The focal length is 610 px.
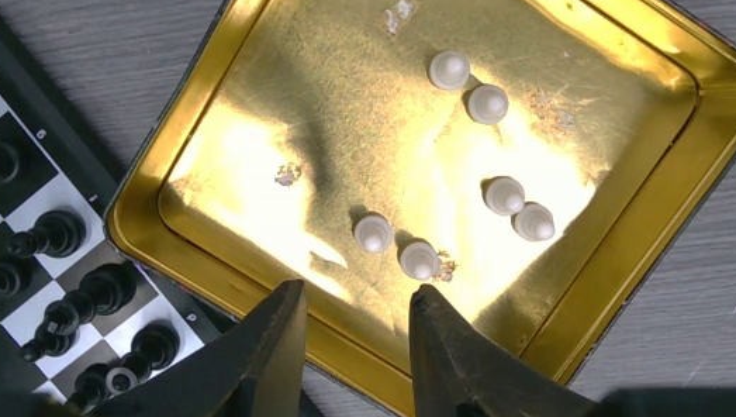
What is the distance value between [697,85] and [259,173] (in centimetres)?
18.0

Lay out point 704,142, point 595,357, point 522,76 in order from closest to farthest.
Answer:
point 704,142
point 522,76
point 595,357

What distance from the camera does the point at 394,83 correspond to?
0.248 meters

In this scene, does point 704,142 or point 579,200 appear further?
point 579,200

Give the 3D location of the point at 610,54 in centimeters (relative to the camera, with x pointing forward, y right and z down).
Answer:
(24.4, 9.7, -6.1)

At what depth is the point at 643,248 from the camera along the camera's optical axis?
21.7cm

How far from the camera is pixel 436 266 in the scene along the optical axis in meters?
0.255

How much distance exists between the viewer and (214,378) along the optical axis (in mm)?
84

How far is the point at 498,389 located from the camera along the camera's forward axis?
0.261 ft

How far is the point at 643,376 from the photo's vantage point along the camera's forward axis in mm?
267

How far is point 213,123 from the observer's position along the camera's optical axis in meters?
0.252

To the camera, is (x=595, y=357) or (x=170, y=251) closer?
(x=170, y=251)

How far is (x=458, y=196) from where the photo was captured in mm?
254

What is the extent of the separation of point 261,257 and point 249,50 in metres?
0.086

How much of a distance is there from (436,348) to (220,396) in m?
0.036

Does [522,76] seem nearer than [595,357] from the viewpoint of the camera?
Yes

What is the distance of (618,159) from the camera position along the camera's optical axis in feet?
0.819

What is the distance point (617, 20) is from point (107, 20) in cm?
20.6

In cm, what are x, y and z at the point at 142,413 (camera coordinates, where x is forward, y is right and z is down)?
(7.0, -2.6, 2.4)

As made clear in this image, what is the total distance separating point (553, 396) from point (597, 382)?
0.214 m

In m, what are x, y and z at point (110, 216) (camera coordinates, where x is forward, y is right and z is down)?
(0.209, -0.089, 0.003)

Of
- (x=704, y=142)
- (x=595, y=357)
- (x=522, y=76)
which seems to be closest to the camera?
(x=704, y=142)

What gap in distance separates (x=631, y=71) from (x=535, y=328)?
0.113 metres
